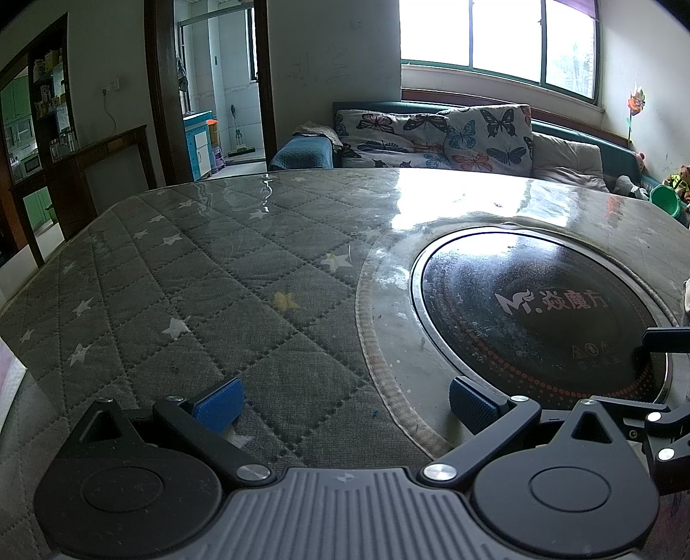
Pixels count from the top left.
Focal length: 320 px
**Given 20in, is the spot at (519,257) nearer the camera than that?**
yep

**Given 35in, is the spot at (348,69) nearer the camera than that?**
nope

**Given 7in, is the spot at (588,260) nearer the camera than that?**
nope

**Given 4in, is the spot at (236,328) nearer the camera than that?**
nope

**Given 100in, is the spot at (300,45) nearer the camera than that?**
yep

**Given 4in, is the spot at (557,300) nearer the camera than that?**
nope

